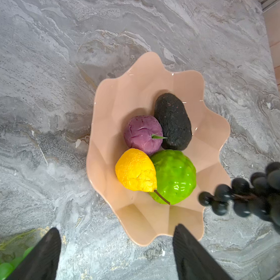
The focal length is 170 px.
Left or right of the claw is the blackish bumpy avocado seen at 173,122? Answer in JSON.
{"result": "right"}
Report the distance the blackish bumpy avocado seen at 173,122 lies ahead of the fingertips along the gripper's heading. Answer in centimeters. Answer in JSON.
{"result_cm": 17}
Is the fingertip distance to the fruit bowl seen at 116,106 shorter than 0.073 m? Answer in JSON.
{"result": false}
